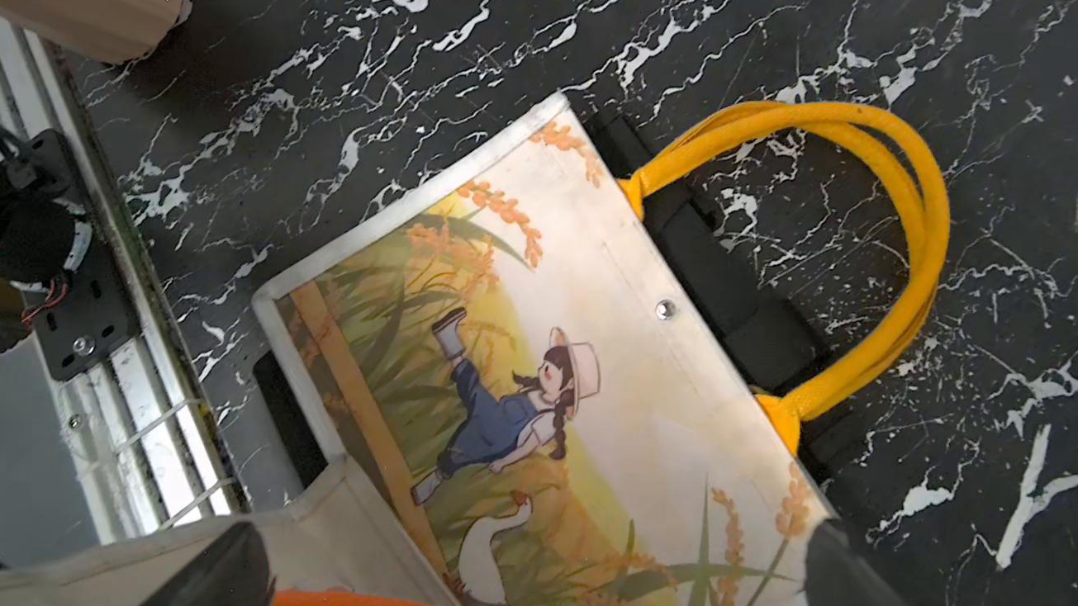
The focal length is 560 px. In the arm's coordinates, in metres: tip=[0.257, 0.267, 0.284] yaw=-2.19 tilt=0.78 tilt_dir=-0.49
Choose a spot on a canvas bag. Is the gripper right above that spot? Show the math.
Canvas bag: pixel (503, 359)
Going straight down, the gripper lands at: (593, 462)
Offset right in the picture: about -0.056 m
Offset up in the picture: about 0.057 m
Picture right, in the arm's axes = (cos(yaw), sin(yaw)) = (cos(-2.19), sin(-2.19)) = (-0.580, -0.814)
Picture up, in the arm's axes = (-sin(yaw), cos(yaw)) = (0.814, -0.580)
Move = offset right * picture right + offset up * picture up = -0.056 * (-0.580, -0.814) + 0.057 * (0.814, -0.580) = (0.079, 0.013) m
New position = tip + move = (0.257, 0.267) + (0.079, 0.013) = (0.336, 0.280) m
Length of the move = sqrt(0.079^2 + 0.013^2) = 0.080 m
Lined up (within 0.02 m)? 0.080 >= 0.02, so no
